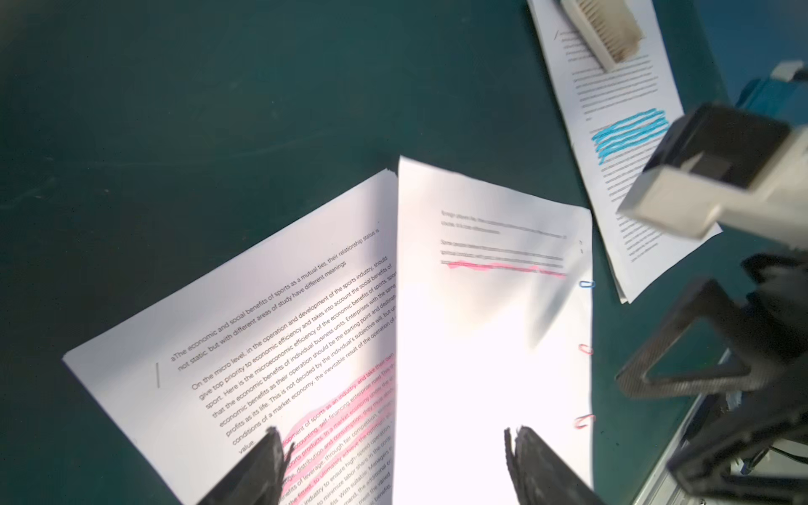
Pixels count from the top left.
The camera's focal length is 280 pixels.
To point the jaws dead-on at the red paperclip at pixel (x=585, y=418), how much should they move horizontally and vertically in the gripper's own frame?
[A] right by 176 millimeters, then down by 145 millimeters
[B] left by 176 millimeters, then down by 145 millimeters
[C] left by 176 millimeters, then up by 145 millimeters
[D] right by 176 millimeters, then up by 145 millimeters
A

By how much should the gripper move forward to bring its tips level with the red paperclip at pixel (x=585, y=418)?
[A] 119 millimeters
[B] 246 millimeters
A

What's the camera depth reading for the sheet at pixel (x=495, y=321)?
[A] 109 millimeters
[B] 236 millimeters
B

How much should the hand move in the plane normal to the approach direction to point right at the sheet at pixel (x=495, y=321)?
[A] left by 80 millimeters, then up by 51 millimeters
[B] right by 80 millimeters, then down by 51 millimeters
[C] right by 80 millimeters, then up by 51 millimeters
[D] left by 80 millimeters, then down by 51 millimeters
B

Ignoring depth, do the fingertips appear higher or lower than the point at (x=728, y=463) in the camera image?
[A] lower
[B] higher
B

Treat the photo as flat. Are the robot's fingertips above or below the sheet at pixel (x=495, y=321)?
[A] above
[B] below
B

